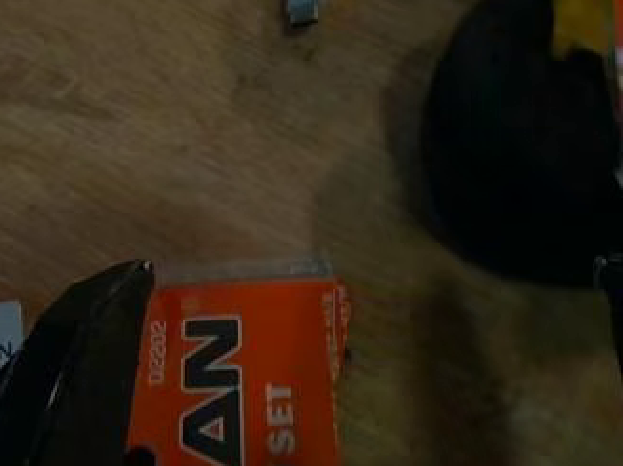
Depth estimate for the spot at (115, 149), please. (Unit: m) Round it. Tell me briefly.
Estimated at 0.17 meters.

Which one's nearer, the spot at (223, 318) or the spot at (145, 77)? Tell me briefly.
The spot at (223, 318), it seems.

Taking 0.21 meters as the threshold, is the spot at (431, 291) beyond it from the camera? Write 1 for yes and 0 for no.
0

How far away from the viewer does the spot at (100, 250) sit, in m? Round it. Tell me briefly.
That's 0.16 meters.

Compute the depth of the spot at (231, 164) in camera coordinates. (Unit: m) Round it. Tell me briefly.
I'd estimate 0.17 meters.

